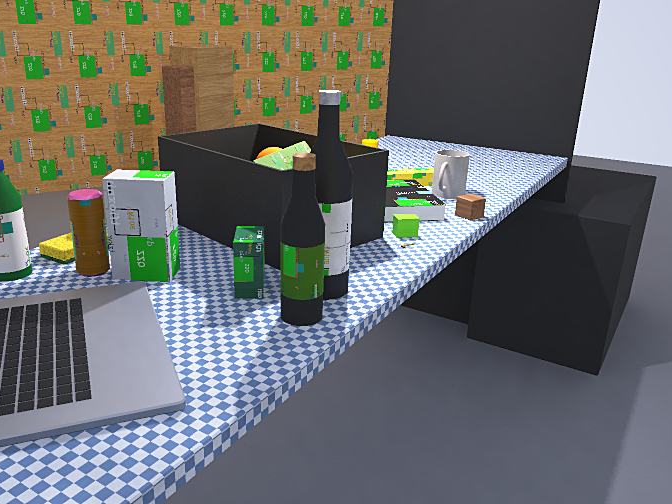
What depth does the camera see the mug at x=450, y=173 at? Measure in m. Number only.
1.44
How far off is the box at x=249, y=262 from whoever took this picture? Measure in m. Number only.
0.89
Need the farther of point x=478, y=217 and point x=311, y=256 from the camera.
point x=478, y=217
What's the straight distance from the cube at x=470, y=206 over to point x=557, y=36? Measure in m. Number only.
0.86
